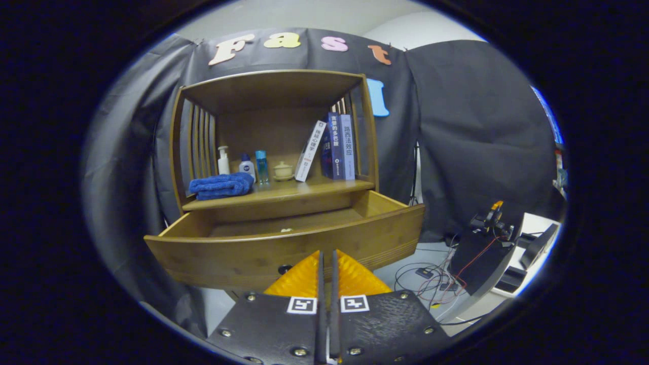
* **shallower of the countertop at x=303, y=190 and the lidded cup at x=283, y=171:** countertop
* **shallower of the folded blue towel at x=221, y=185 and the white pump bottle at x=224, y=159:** folded blue towel
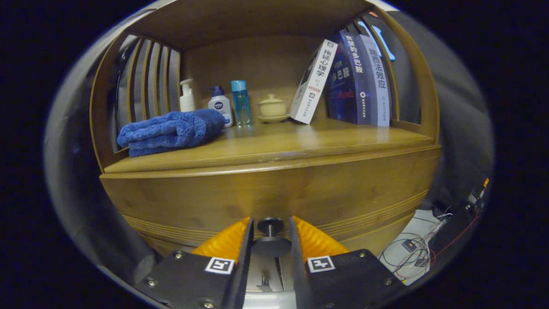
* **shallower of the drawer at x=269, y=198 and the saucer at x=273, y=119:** drawer
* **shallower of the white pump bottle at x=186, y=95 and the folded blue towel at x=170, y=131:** folded blue towel
